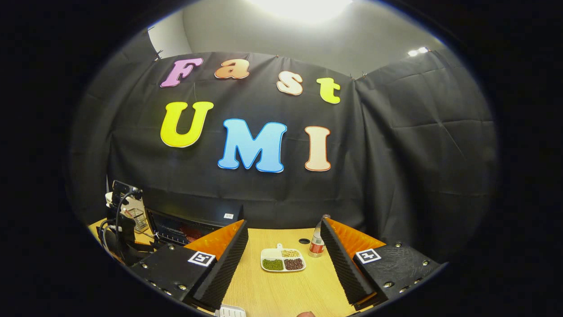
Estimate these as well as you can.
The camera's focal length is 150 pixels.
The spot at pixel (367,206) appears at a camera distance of 752 millimetres.
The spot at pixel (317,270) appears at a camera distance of 322 millimetres.
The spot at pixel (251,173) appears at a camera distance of 696 millimetres.
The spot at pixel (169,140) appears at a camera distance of 603 millimetres.
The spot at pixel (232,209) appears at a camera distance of 437 millimetres.
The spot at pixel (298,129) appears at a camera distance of 789 millimetres.
